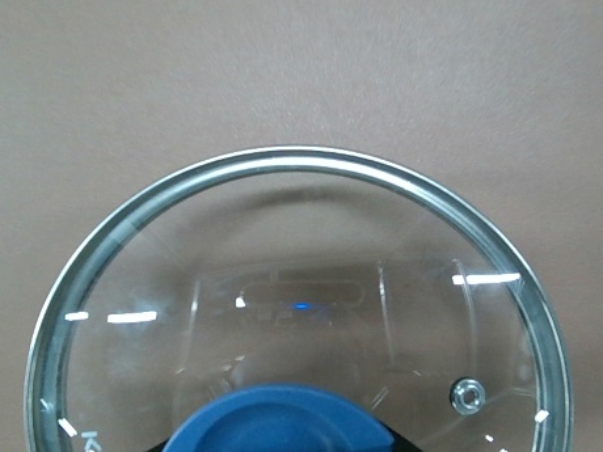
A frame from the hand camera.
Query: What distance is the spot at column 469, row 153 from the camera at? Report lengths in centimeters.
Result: 21.2 cm
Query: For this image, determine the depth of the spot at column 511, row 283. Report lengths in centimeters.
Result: 15.8 cm
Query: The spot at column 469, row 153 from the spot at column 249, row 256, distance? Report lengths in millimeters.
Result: 102 mm
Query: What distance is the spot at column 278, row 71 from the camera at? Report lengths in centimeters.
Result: 21.6 cm
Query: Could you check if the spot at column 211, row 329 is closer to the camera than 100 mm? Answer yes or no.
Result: no
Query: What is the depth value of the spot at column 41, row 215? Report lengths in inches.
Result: 9.1 in
